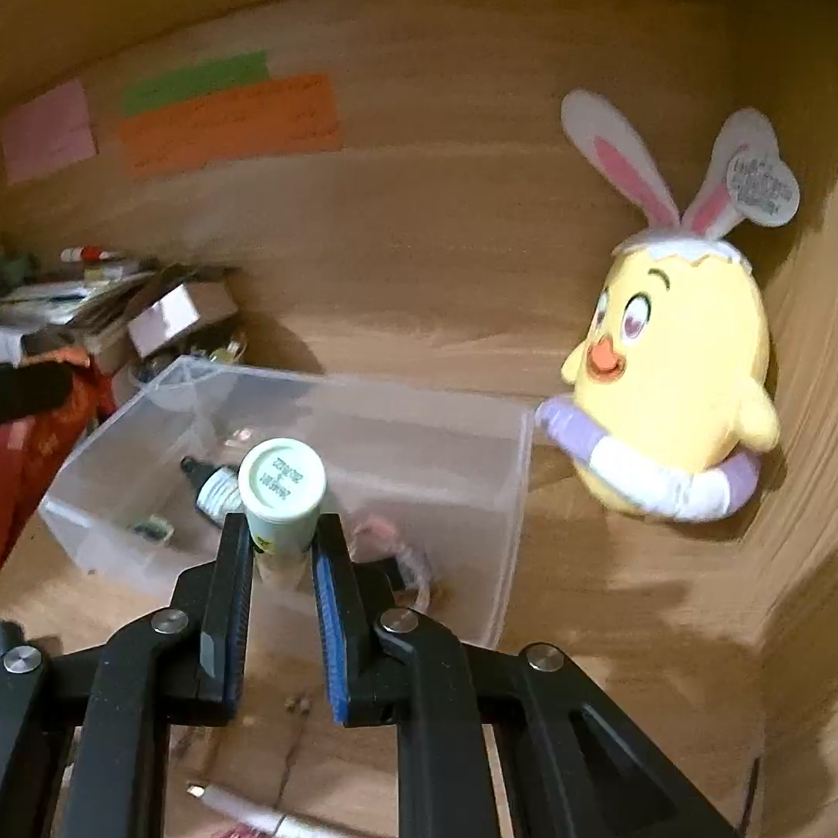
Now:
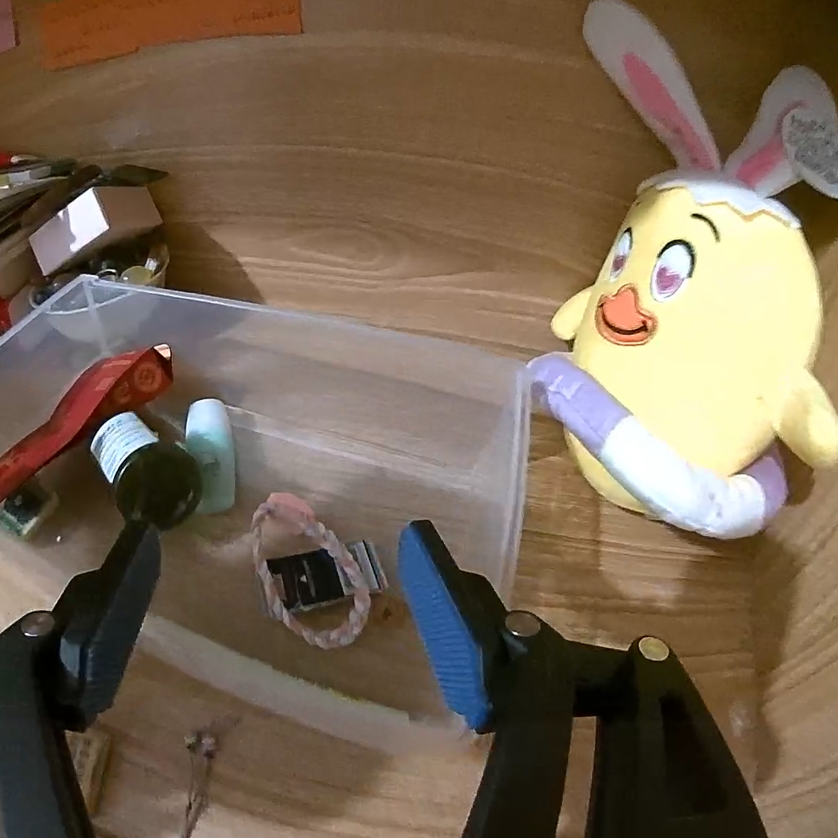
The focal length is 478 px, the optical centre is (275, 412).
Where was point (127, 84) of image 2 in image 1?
[200, 193]
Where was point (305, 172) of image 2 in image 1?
[353, 265]
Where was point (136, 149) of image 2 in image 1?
[211, 249]
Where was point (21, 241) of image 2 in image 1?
[120, 328]
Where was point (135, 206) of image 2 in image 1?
[215, 298]
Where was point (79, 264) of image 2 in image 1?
[171, 348]
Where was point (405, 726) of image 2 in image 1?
hidden
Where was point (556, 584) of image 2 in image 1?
[571, 576]
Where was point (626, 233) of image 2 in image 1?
[605, 292]
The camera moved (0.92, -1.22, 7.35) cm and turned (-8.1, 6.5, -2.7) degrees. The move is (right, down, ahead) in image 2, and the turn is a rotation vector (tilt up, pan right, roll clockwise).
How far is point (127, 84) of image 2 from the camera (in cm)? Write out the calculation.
In image 1: (200, 193)
Lens distortion: too large to triangulate
Estimated depth: about 27.2 cm
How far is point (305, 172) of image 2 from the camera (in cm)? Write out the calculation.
In image 1: (353, 265)
Lens distortion: too large to triangulate
Estimated depth: about 28.6 cm
